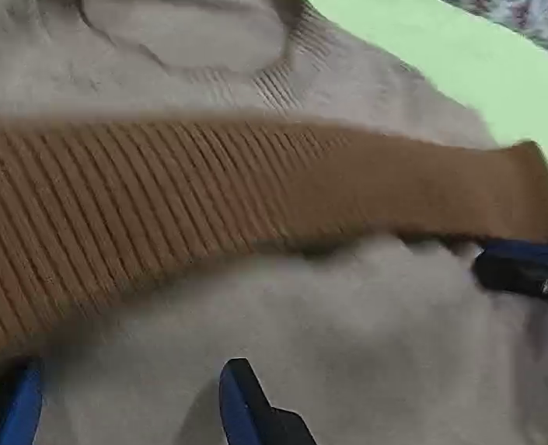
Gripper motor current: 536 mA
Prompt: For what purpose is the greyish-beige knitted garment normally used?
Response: Keeping the upper body warm

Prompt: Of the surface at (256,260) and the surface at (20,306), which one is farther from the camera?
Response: The surface at (256,260)

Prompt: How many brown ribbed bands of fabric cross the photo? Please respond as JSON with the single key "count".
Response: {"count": 1}

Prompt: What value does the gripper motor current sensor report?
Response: 536 mA

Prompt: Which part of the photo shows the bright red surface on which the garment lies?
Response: The plain surface visible beside the garment at the upper right is light green, not red.

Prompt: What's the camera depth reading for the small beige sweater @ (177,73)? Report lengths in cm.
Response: 22.2cm

